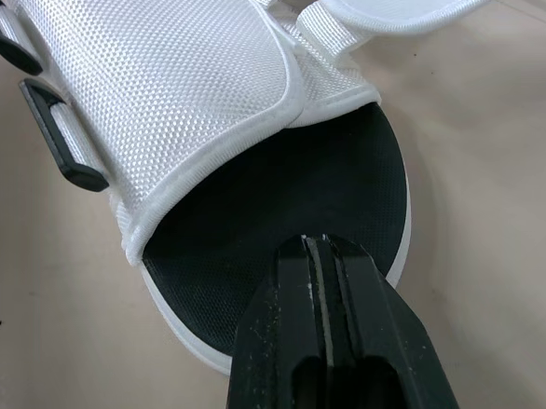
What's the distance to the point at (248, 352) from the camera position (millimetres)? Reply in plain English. The estimated depth of the point at (248, 352) from the camera is 60 millimetres.
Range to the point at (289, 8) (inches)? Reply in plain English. Seen from the camera, the point at (289, 8) lies at a depth of 5.6 inches.
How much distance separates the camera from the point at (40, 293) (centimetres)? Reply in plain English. The point at (40, 293) appears at a camera distance of 13.5 centimetres.
